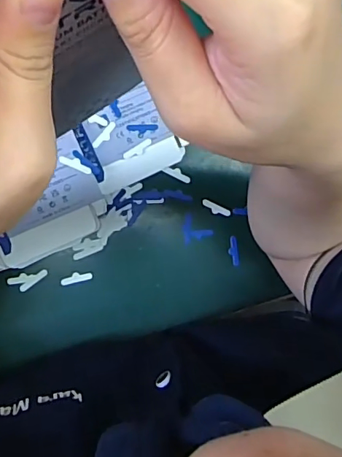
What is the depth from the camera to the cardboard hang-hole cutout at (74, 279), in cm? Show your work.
Edges: (60, 282), (92, 274)
Actual size across the view ≈ 2.8 cm
Size in pixels = √((92 − 60)² + (282 − 274)²) = 33 px
Focal length ≈ 490 px
Depth = focal length × actual size ÷ size in pixels = 490 × 2.8 ÷ 33 = 41.6 cm
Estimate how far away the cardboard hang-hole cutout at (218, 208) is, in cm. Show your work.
Edges: (202, 200), (231, 214)
Actual size across the view ≈ 2.9 cm
Size in pixels = √((231 − 202)² + (214 − 200)²) = 32 px
Depth = focal length × actual size ÷ size in pixels = 490 × 2.9 ÷ 32 = 44.4 cm
